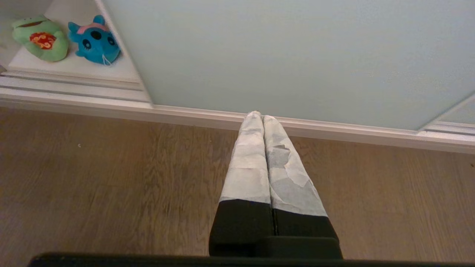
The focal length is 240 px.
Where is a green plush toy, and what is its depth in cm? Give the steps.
Location: (37, 33)
Edge pixels: (30, 52), (51, 21)
Size in pixels = sqrt((51 - 30)**2 + (52 - 21)**2) = 37 px
Physical size ~ 12.5 cm
Depth = focal length * physical size / size in pixels = 240 * 12.5 / 37 = 81.1 cm
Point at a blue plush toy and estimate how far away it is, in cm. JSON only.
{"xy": [99, 49], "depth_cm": 73.2}
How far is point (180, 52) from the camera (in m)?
0.53
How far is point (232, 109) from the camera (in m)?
0.74
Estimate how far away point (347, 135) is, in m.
0.78
